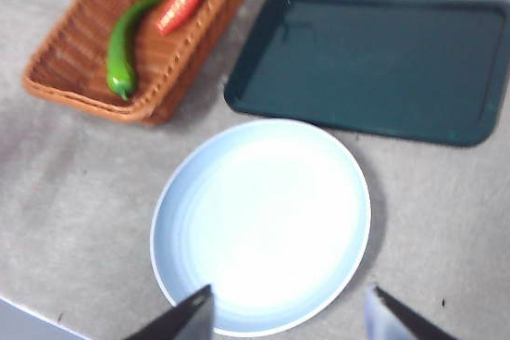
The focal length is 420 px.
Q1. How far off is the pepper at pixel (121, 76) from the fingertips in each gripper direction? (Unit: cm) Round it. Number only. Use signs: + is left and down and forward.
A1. [+18, -5, +36]

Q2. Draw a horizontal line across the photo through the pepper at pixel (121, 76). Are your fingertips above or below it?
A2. below

